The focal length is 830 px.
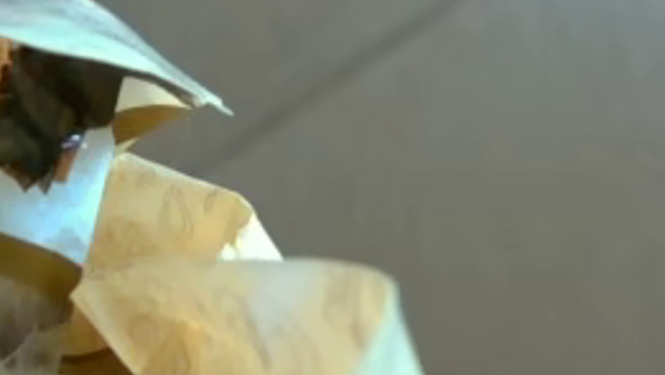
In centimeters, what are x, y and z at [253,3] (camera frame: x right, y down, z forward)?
(-2.2, -4.9, 23.0)

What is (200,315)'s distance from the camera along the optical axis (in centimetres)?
7.3

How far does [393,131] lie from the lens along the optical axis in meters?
0.250

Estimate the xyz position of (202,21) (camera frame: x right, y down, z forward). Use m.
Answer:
(-0.035, -0.044, 0.227)

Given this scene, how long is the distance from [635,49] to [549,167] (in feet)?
0.144

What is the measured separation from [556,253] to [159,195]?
0.198m

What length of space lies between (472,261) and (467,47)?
6.5cm

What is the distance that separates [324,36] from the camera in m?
0.238

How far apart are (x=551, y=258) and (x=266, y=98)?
0.109m

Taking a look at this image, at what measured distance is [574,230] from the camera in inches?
10.86

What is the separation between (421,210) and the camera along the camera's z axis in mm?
257

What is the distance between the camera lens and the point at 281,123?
238mm

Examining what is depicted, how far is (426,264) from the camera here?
0.854 feet

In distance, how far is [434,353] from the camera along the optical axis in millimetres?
267

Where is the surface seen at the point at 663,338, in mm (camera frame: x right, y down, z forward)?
(114, 53, 295)

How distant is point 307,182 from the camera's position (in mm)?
244
